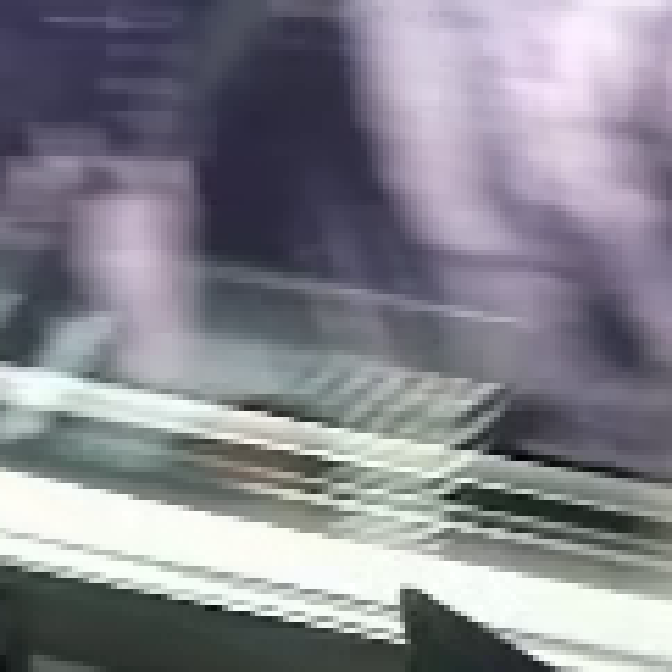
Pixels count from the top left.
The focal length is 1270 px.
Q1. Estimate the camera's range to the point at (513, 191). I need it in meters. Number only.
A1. 0.323

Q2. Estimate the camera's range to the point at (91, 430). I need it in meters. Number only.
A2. 0.394

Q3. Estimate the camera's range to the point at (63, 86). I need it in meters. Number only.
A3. 0.323

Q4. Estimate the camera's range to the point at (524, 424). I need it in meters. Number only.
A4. 0.365

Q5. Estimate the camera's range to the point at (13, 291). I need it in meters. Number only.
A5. 0.366

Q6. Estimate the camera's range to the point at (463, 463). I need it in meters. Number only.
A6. 0.377

